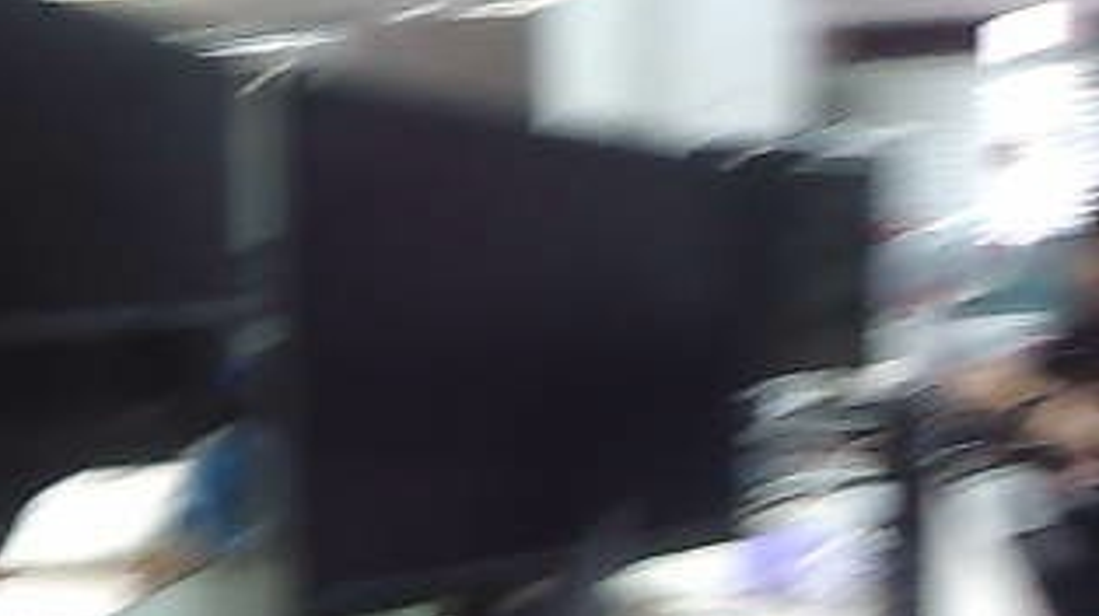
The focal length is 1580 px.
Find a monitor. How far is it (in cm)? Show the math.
Pixel: (509, 365)
Opposite edges: (509, 124), (509, 586)
Apparent size = 586 - 124 = 462 px
True size ≈ 34.7 cm
Depth = focal length · true size / apparent size = 1580 · 34.7 / 462 = 118.7 cm
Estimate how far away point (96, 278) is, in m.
1.127
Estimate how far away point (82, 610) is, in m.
1.040
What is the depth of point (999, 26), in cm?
567.1
